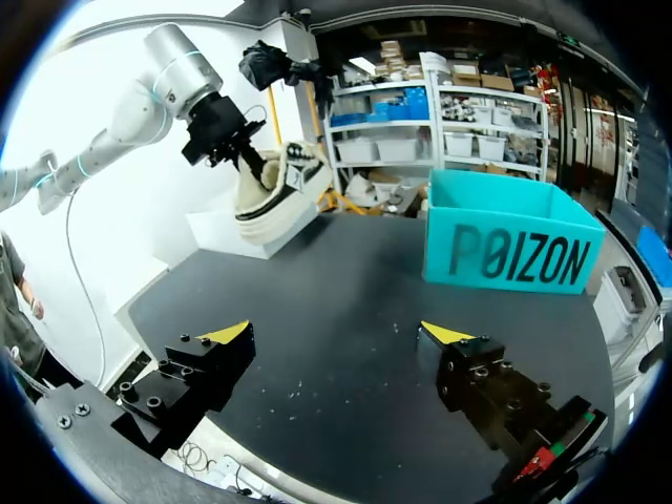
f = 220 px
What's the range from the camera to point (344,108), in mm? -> about 2367 mm
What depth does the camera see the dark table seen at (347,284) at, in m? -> about 0.44 m
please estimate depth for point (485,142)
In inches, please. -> about 62 in
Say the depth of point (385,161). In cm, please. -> about 220 cm
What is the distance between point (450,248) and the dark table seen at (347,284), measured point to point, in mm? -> about 213 mm
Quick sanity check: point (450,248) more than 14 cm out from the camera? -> yes
